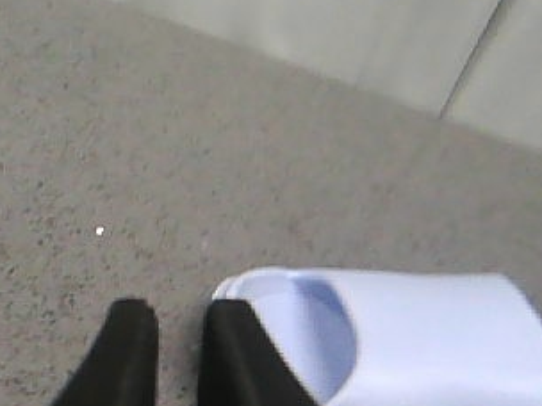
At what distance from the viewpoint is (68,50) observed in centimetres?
51.8

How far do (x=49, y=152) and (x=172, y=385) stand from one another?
5.76 inches

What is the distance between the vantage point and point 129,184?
429 mm

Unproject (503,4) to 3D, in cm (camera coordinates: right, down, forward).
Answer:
(16.9, -14.6, 65.3)

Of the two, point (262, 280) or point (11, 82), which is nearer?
point (262, 280)

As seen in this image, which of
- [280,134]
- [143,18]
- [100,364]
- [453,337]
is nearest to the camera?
[100,364]

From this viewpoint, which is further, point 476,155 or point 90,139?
point 476,155

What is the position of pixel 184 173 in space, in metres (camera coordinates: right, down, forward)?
(-0.045, -0.015, 0.460)

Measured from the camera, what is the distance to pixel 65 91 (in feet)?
1.561

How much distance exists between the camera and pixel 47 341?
1.049 feet

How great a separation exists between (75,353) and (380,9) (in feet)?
1.338

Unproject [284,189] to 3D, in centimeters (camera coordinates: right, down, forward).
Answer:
(0.7, -0.8, 49.4)

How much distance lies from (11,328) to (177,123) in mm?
210

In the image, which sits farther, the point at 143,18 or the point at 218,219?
the point at 143,18

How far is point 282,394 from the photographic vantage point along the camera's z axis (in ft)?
0.299

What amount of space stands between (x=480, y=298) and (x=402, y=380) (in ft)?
0.219

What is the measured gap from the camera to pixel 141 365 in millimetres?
94

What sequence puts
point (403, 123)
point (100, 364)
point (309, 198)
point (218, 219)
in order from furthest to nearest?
point (403, 123) → point (309, 198) → point (218, 219) → point (100, 364)

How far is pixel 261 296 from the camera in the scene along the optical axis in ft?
1.173

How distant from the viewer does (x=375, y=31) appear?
65.4cm

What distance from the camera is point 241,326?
0.105 m

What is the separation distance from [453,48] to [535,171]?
0.110m

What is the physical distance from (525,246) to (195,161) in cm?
22.1
